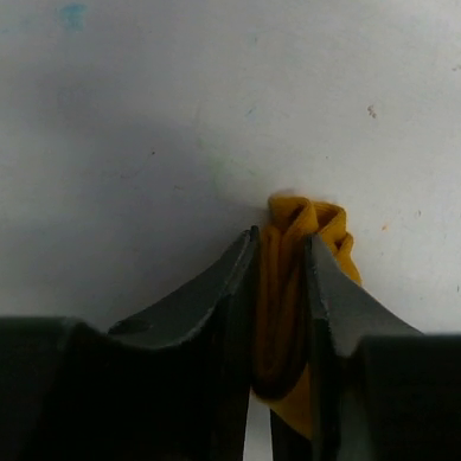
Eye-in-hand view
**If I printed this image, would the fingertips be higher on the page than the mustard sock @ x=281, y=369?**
Yes.

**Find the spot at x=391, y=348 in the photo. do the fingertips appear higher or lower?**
In the photo, the fingertips appear higher than the spot at x=391, y=348.

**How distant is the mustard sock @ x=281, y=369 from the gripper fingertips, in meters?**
My estimate: 0.038 m.

